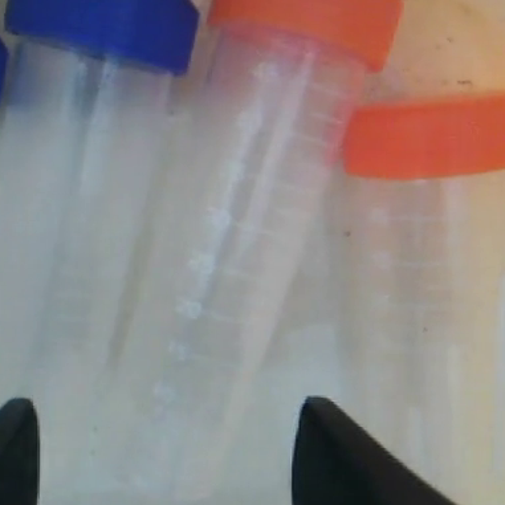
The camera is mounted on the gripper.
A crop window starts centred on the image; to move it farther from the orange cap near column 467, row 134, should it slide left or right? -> left
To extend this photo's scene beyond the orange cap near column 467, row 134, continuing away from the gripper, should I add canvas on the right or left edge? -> right
